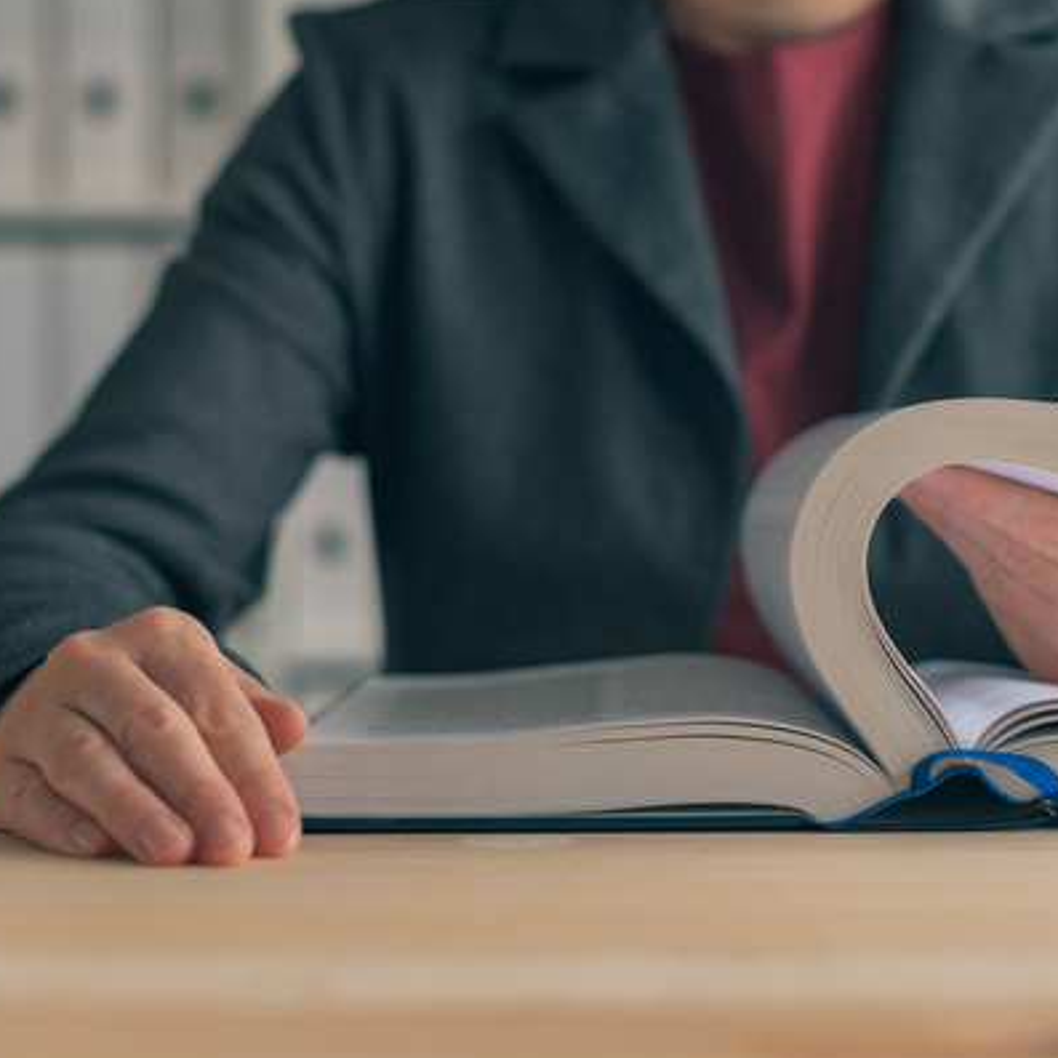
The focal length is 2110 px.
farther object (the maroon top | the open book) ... the maroon top
